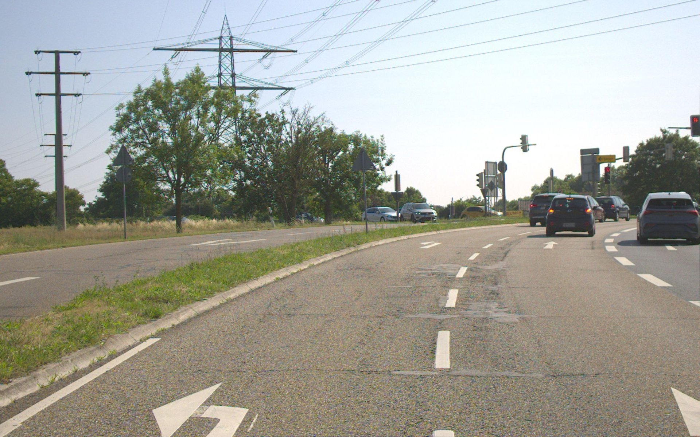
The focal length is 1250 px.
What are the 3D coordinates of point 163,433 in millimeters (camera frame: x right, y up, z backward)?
(-1191, -1412, -8074)

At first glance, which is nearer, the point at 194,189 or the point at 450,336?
the point at 450,336

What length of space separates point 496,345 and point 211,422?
499 centimetres

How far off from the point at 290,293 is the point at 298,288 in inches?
31.7

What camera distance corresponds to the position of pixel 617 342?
13.0 metres

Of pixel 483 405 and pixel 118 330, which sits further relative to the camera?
pixel 118 330

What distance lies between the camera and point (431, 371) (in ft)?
35.7

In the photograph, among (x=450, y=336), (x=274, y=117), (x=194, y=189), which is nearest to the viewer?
(x=450, y=336)

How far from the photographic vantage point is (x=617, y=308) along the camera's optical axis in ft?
55.5

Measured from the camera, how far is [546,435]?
802 centimetres

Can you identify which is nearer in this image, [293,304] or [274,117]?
[293,304]

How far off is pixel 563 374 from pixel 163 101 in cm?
4357

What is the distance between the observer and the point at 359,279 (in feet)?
72.7

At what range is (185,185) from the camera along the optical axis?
54.0 meters

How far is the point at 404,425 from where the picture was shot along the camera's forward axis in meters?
8.40

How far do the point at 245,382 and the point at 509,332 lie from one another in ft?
15.0

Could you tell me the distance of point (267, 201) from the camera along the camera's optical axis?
219 feet

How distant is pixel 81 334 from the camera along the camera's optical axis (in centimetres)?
1241

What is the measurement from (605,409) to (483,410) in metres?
0.89

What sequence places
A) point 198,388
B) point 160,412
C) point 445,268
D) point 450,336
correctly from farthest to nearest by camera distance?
point 445,268 → point 450,336 → point 198,388 → point 160,412

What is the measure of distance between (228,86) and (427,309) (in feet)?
132

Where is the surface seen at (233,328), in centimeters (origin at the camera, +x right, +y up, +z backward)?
(-130, -130, -1423)

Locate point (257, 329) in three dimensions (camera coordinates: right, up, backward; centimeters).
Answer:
(-103, -131, -1428)
